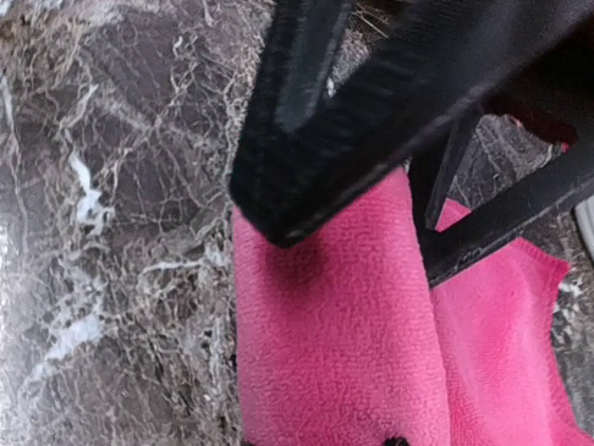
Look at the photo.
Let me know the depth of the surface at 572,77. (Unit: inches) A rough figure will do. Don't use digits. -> Four inches
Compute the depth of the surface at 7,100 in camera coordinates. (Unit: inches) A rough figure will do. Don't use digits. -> Five inches
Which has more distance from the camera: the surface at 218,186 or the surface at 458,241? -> The surface at 218,186
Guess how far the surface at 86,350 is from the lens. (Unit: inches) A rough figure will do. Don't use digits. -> Four inches
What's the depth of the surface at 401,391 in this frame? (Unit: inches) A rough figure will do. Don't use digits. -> Three inches
